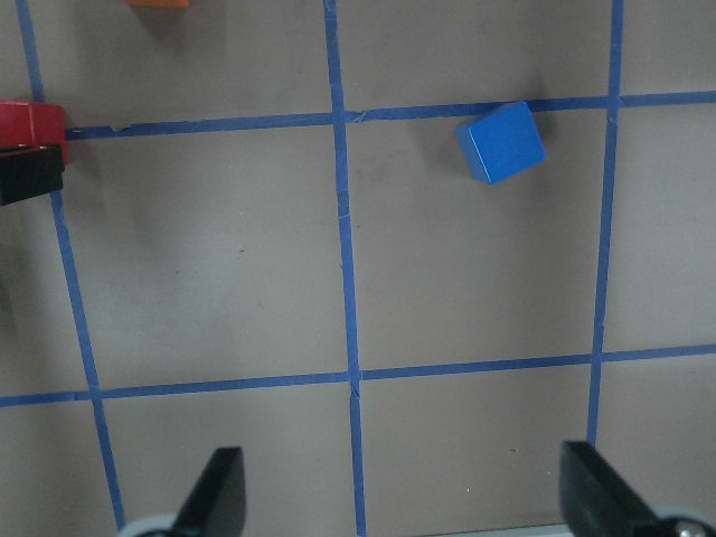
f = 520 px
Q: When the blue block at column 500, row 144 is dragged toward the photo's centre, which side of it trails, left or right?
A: right
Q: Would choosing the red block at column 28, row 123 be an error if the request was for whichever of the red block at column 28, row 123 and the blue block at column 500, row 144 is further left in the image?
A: no
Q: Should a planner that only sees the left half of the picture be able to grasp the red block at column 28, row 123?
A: yes
